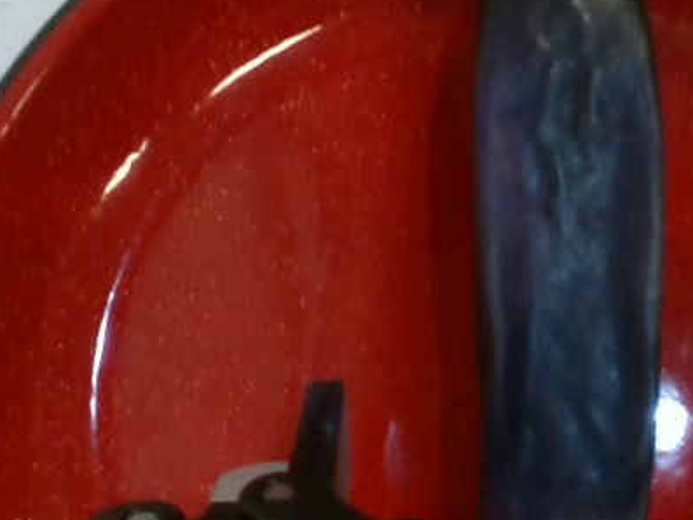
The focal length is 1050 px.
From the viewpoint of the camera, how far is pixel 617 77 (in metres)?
0.200

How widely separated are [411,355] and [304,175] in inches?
1.94

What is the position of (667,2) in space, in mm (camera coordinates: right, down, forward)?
(74, -59, 240)

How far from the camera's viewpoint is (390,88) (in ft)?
0.822

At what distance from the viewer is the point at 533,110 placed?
20.2cm

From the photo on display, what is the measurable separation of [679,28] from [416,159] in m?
0.068

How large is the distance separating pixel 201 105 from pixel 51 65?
0.038 m

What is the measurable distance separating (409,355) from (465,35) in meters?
0.078

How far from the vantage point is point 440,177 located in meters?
0.246

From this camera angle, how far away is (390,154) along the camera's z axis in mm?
248

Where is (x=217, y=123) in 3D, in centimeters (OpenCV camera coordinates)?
(-3.1, -3.3, 25.1)

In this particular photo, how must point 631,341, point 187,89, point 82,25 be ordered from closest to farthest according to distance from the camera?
point 631,341
point 82,25
point 187,89

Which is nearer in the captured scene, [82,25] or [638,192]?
[638,192]

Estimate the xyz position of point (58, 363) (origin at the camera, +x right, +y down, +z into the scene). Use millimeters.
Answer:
(-64, 23, 240)

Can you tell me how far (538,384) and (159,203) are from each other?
0.103 meters

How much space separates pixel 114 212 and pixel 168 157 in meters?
0.018

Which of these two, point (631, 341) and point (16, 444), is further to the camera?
point (16, 444)

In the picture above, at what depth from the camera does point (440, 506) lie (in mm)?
231

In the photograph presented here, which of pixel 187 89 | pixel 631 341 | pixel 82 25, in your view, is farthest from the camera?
pixel 187 89

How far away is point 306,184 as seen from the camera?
249 mm

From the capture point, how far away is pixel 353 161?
24.8 cm

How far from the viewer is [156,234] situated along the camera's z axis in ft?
0.816
